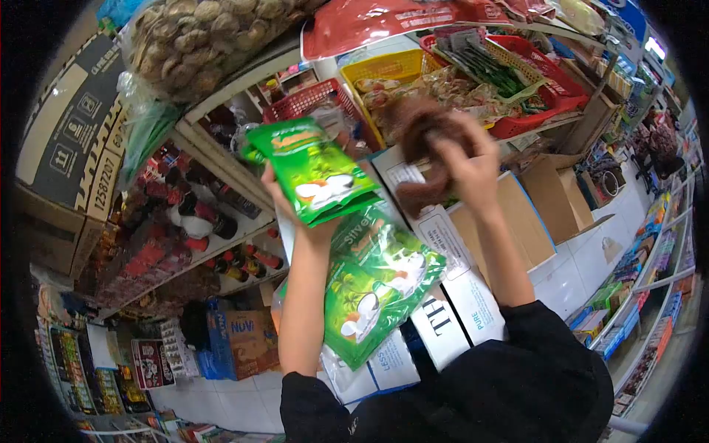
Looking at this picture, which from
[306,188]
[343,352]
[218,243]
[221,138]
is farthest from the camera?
[218,243]

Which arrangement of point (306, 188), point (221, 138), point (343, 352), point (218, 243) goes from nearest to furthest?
point (306, 188)
point (343, 352)
point (221, 138)
point (218, 243)

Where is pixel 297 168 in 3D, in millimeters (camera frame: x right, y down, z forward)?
(-69, -58, 233)

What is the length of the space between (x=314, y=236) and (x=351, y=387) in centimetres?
24.2

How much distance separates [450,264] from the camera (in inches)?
13.09

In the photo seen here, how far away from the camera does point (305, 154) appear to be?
24.7 centimetres

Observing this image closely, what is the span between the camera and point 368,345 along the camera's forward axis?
10.71 inches

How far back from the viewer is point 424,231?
1.166 ft

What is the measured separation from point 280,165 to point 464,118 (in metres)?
0.200

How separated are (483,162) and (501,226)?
84 mm

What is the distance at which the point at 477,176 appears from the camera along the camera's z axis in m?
0.208

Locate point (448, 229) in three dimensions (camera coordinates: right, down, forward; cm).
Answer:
(13.8, 1.0, 35.2)

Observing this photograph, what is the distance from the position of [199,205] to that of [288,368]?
457 mm

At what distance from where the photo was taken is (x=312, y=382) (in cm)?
25.0

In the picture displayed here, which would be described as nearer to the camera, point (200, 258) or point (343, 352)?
point (343, 352)

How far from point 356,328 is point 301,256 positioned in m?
0.120

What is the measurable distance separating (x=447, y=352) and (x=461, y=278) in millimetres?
118

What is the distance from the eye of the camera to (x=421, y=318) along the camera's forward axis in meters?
0.312

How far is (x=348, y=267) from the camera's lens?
0.325 metres

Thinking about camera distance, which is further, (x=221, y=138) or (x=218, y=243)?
(x=218, y=243)

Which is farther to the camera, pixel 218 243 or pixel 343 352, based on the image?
pixel 218 243

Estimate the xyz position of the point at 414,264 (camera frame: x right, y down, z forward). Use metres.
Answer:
(0.076, 0.062, 0.324)

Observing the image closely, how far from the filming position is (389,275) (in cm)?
32.1
